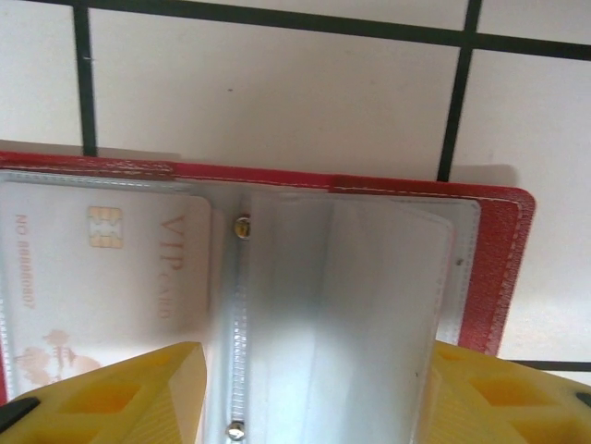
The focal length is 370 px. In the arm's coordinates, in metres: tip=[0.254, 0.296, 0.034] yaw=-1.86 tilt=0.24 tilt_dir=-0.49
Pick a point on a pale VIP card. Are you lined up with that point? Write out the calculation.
Pale VIP card: at (105, 273)
Going straight down, the gripper lands at: (300, 331)
Gap right in the image ≈ -0.054 m
Gap up in the image ≈ 0.019 m
Image right, in the arm's axes = (cos(yaw), sin(yaw)) = (cos(-1.86), sin(-1.86)) = (-0.285, -0.958)
Image up, in the arm's axes = (-sin(yaw), cos(yaw)) = (0.958, -0.285)
Move = gap right * image right + gap up * image up = -0.054 * (-0.285, -0.958) + 0.019 * (0.958, -0.285) = (0.034, 0.046) m
New position = tip + move = (0.254, 0.296) + (0.034, 0.046) = (0.288, 0.342) m
Length of the move = sqrt(0.034^2 + 0.046^2) = 0.057 m
Lined up (within 0.02 m)? 0.057 >= 0.02, so no
